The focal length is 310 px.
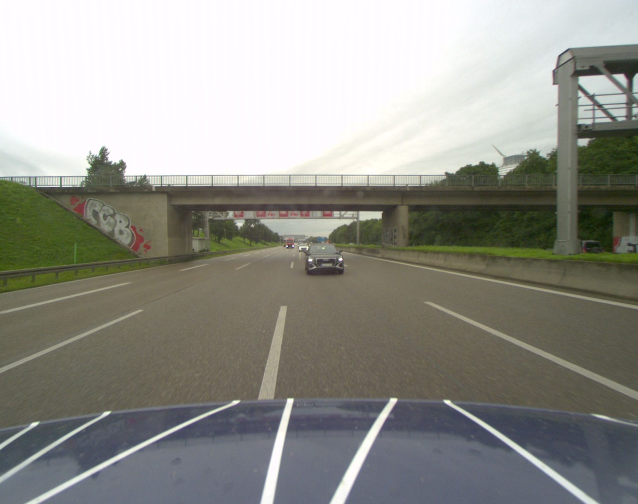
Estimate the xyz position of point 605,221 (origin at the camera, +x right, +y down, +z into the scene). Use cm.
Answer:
(3451, -369, 4065)

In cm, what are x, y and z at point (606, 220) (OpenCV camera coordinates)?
(3454, -385, 4059)

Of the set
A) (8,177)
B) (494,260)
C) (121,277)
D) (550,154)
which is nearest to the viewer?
(494,260)

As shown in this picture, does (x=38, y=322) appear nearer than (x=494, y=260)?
Yes

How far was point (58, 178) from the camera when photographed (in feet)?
85.1

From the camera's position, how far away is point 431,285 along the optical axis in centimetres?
1131

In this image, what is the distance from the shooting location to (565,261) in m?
9.63

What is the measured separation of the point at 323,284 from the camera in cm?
1214

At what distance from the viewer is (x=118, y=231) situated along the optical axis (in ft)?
88.1

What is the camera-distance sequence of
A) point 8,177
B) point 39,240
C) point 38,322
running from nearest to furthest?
point 38,322, point 39,240, point 8,177

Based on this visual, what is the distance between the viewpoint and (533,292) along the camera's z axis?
9474 mm

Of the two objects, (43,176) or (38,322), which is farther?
(43,176)

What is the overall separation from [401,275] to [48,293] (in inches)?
576

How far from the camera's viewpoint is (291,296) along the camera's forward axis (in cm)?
946

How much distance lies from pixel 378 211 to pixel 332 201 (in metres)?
7.45

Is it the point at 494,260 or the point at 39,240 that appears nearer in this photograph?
the point at 494,260

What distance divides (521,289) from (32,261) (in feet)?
84.0

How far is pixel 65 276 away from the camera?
48.8 feet

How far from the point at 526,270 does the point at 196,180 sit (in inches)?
993

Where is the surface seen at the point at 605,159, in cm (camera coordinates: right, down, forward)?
(3447, -1122, 4045)

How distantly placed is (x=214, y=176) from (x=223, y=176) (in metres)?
0.75

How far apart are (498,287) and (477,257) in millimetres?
3684

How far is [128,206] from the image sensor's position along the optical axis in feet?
88.0
